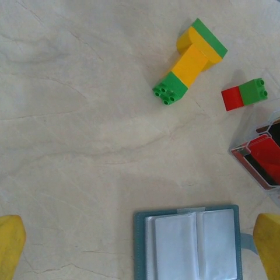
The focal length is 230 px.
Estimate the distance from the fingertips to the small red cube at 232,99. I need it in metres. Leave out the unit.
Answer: 0.306
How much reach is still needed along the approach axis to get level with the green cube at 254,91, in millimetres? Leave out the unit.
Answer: 249
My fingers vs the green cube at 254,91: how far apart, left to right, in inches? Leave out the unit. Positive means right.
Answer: 6.5
